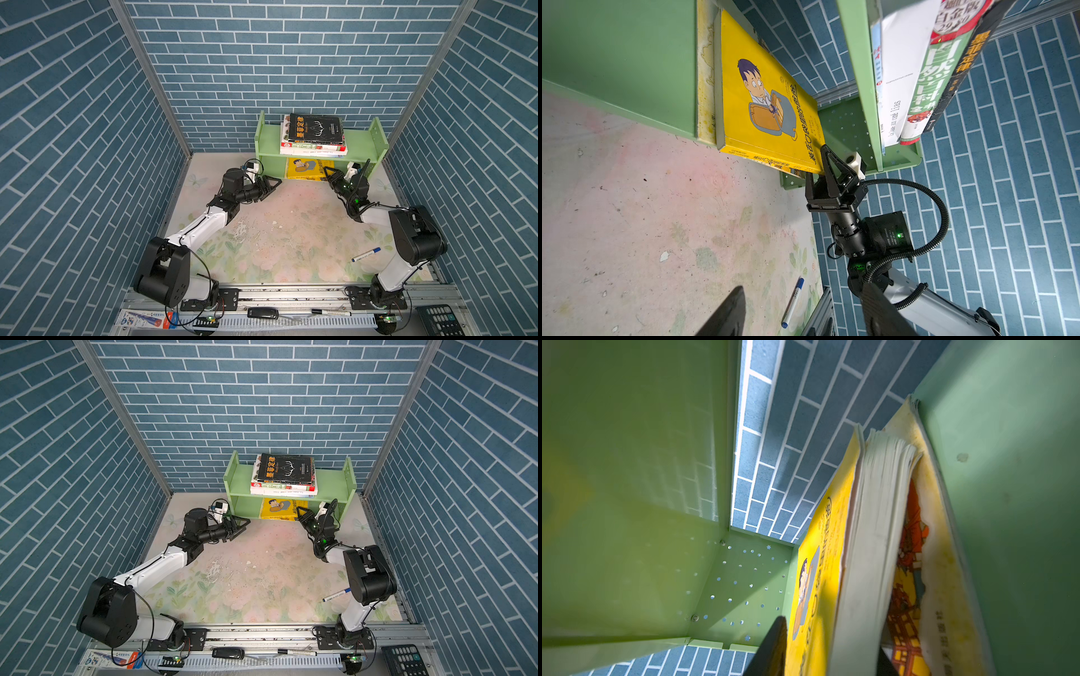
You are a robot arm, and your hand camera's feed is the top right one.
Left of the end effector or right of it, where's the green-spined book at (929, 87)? Right.
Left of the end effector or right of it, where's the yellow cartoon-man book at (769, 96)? Left.
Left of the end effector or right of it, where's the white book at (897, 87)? Right.
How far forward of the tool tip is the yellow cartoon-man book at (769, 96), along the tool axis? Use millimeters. 197 millimeters.
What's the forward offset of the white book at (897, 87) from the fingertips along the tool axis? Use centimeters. 10.2 centimeters.
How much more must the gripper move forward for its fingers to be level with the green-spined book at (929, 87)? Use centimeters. 11.8 centimeters.
